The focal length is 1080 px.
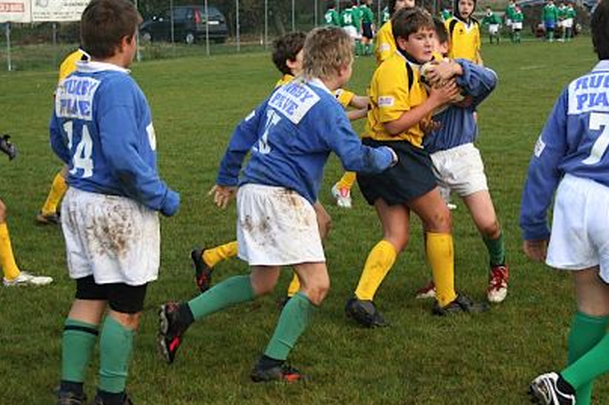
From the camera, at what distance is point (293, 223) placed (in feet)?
16.7

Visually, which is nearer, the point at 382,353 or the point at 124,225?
the point at 124,225

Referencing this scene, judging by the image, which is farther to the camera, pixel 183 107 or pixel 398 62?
pixel 183 107

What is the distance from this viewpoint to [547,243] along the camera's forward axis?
4.40 m

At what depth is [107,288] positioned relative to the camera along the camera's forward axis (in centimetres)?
470

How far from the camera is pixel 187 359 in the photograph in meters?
5.67

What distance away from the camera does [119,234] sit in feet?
15.0

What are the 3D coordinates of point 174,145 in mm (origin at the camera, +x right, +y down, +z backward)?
(-1629, -716, -13606)

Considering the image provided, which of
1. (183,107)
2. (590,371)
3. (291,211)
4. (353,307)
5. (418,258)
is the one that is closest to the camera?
(590,371)

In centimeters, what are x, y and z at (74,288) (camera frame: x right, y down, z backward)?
(-149, 56, -711)

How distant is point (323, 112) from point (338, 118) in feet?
0.25

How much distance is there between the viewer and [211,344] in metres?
5.92

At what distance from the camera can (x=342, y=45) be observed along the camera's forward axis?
5201mm

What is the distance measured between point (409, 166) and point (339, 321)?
3.27 ft

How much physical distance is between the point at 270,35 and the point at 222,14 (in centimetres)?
241

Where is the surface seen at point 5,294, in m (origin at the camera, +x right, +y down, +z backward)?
(-1.93, 0.59, -7.08)

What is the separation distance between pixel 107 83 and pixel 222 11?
35881mm

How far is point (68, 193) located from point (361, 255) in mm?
3445

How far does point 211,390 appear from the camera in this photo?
515 centimetres

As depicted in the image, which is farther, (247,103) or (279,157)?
(247,103)

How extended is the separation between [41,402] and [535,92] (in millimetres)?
15174

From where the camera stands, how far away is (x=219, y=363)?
18.4 ft

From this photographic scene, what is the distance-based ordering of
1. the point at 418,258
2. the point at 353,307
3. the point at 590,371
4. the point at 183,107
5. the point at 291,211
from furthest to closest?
the point at 183,107
the point at 418,258
the point at 353,307
the point at 291,211
the point at 590,371
